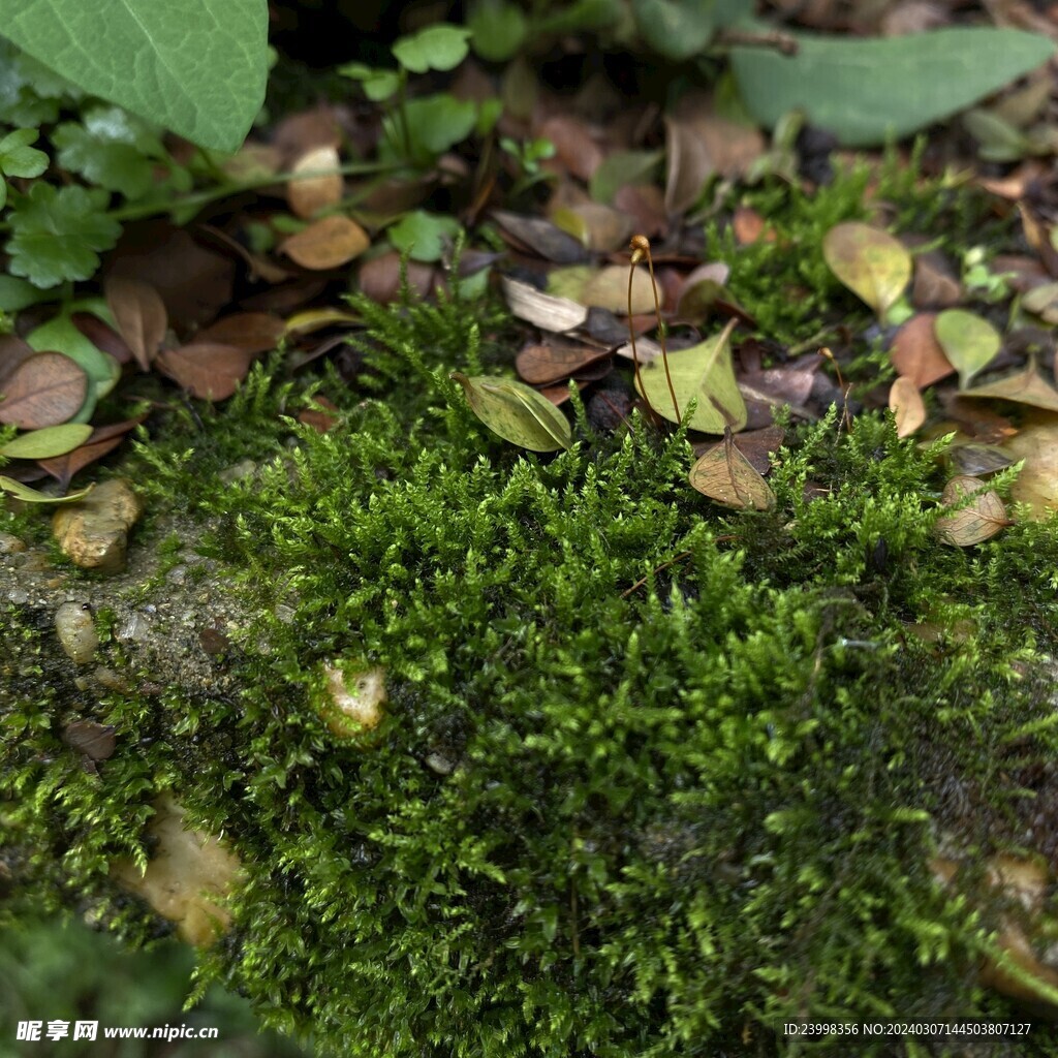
Input: From this vantage point, how far off is the green leaf at (x=517, y=412)?
Output: 0.169 meters
Input: Find the depth of the beige stone at (x=183, y=875).
Output: 0.168 meters
Input: Find the distance between the dried brown leaf at (x=89, y=450) and the camera.
Output: 0.177 meters
Input: Estimate how far from the lens the large green leaf at (x=697, y=385) is.
Output: 0.176 meters
Input: The dark green leaf at (x=59, y=234) is how far from the camera?
Output: 0.181 meters
